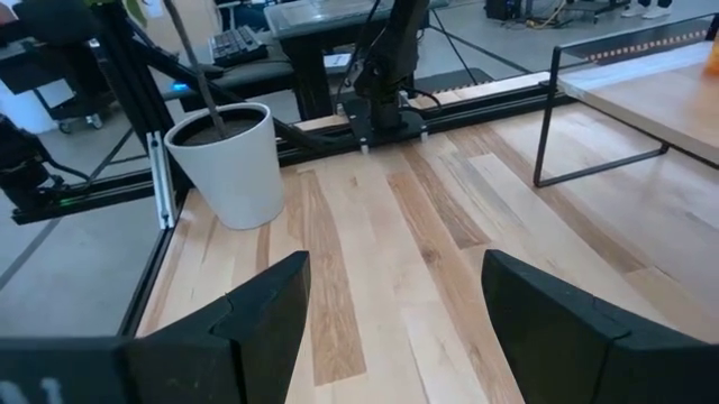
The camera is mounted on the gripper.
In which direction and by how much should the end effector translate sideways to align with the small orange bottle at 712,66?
33.8 centimeters right
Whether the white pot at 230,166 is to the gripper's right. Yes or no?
no
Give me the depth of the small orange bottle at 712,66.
35.6 centimeters
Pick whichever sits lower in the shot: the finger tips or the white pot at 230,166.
the finger tips
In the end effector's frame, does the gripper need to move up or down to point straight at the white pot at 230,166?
down
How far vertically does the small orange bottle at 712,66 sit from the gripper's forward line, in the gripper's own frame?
5.8 centimeters up
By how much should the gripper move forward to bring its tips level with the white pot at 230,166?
33.4 centimeters
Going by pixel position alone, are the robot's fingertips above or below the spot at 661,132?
below
